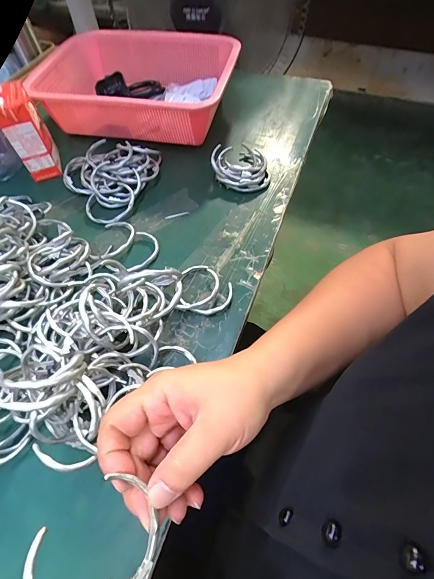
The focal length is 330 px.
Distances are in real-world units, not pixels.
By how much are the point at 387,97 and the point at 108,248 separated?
1.752 meters

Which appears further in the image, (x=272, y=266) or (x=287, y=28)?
(x=272, y=266)

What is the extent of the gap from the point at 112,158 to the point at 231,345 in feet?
1.126

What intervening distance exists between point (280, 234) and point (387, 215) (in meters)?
0.492

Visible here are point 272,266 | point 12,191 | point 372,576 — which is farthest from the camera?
point 272,266

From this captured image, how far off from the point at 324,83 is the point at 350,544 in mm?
632

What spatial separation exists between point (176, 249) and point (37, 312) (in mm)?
168

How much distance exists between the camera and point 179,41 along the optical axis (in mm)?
527

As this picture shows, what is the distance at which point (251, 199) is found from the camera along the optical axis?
438mm

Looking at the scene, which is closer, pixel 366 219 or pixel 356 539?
pixel 356 539

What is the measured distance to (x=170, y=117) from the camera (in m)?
0.452

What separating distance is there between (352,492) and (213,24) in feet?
2.254

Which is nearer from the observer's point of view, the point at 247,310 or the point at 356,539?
the point at 356,539

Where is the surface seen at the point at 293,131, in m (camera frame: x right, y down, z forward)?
(0.119, -0.245, 0.506)

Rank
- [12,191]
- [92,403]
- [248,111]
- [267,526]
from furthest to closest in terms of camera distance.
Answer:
[248,111]
[12,191]
[92,403]
[267,526]

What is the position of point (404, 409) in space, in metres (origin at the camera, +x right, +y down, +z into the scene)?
(0.099, 0.063, 0.172)

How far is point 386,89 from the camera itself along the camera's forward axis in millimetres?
1577

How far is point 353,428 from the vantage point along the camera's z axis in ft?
0.616

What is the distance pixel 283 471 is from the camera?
245mm

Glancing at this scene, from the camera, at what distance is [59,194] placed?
1.510 ft

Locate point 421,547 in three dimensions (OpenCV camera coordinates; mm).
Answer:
(86, 108, 137)

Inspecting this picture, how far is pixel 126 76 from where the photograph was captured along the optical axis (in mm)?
596

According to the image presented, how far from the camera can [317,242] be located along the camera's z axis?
50.04 inches
